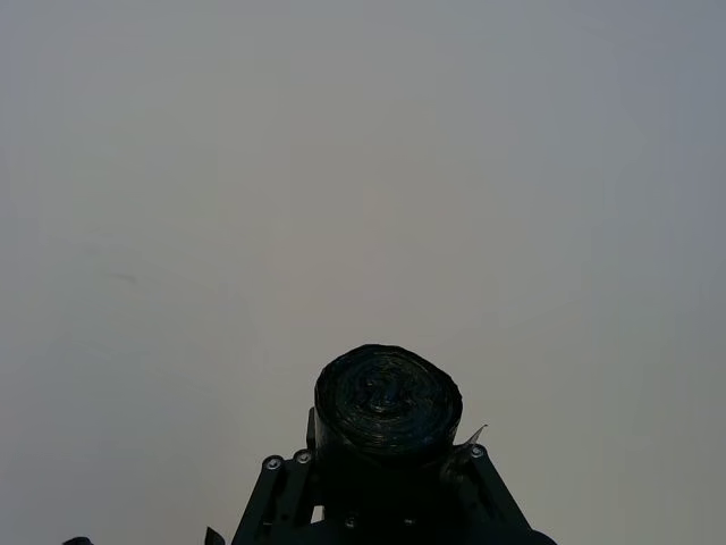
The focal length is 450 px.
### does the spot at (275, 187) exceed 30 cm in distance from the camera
yes

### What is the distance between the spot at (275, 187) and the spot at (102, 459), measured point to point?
33.0 cm

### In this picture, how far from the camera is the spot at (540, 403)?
41.1 cm

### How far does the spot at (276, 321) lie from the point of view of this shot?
42.7 cm

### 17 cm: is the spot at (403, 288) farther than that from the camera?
yes

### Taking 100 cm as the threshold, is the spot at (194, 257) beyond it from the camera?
no

